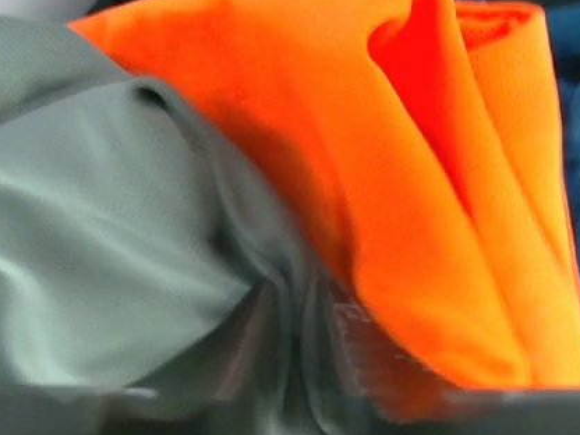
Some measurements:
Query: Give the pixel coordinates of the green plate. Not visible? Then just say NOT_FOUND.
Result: NOT_FOUND
